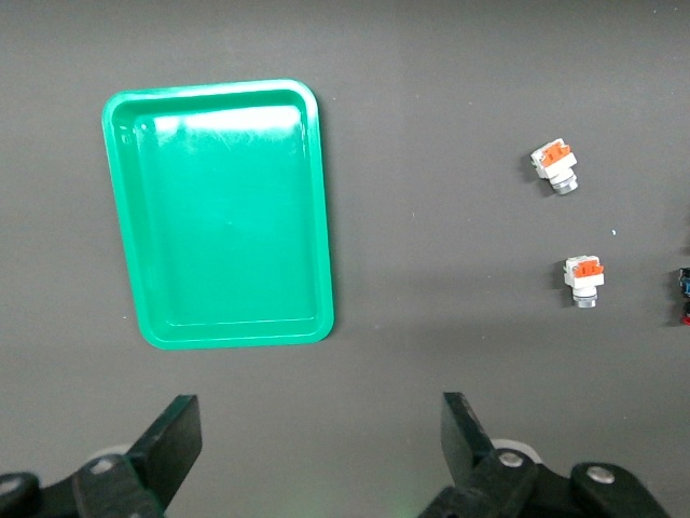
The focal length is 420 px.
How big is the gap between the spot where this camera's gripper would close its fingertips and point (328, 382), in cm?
45.2

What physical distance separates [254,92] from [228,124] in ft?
0.19

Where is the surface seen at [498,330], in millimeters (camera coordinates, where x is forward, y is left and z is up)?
(578, -208, -93)

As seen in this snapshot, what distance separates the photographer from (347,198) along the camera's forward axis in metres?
0.54

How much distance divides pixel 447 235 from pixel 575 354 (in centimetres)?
25.1

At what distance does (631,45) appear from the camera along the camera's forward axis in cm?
49.4

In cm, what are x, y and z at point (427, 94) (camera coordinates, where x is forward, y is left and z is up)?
(51.3, -9.8, 20.8)

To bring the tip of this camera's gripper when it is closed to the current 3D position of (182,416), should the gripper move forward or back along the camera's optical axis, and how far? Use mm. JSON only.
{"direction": "back", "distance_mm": 28}

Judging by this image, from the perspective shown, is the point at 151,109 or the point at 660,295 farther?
the point at 660,295

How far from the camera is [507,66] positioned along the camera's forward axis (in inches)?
19.82

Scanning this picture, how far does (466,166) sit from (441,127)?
0.06 metres

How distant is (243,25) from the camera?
50.3cm

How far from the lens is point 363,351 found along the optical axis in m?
0.59

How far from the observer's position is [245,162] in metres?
0.54

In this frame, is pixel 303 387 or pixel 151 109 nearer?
pixel 151 109

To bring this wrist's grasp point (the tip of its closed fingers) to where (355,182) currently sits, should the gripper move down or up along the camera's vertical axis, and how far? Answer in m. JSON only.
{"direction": "up", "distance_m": 0.166}

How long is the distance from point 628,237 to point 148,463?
610 millimetres

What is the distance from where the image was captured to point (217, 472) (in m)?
0.64

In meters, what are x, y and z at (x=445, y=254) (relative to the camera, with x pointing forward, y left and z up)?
(0.556, -0.130, 0.013)

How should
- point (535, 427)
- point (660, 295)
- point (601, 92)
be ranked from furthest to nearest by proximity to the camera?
point (535, 427) > point (660, 295) > point (601, 92)

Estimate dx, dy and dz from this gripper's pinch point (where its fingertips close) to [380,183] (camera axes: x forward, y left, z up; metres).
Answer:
(0.375, -0.051, 0.165)

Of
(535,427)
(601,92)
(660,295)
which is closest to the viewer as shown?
(601,92)

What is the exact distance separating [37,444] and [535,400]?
2.483 feet

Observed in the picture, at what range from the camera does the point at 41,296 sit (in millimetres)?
586

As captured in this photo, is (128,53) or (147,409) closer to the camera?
(128,53)

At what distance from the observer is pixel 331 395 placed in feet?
1.99

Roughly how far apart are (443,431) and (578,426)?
0.58 m
